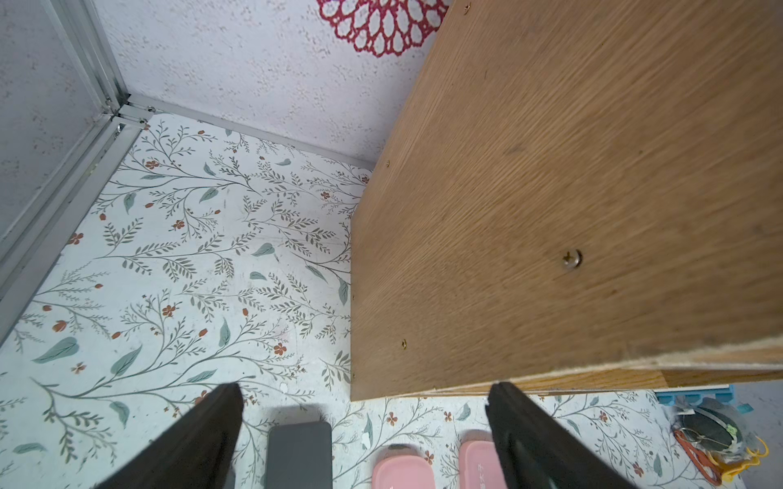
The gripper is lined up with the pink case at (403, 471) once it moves 4 centimeters to the right and 28 centimeters down.
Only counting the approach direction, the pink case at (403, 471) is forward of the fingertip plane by 11 centimeters.
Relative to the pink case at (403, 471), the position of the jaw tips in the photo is higher.
